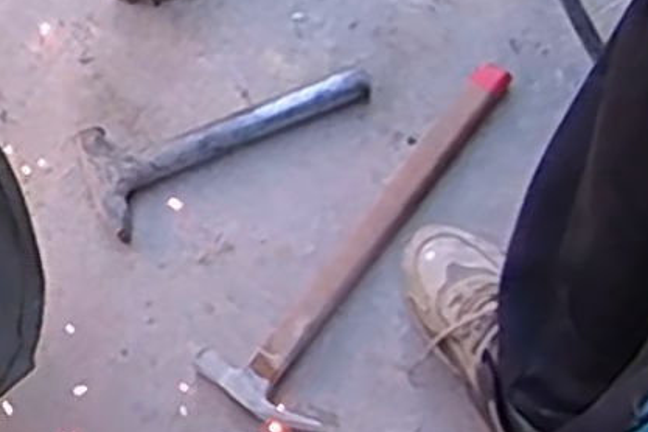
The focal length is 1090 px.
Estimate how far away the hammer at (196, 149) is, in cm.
107.7
